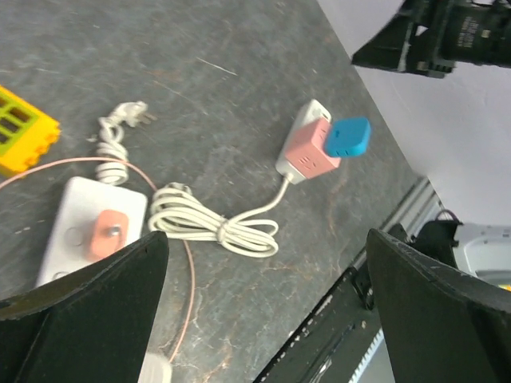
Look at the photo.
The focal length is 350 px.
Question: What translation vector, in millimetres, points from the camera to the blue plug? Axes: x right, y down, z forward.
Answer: 106, -72, 471

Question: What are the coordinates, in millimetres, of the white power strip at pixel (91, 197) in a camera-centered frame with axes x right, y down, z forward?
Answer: -179, 5, 346

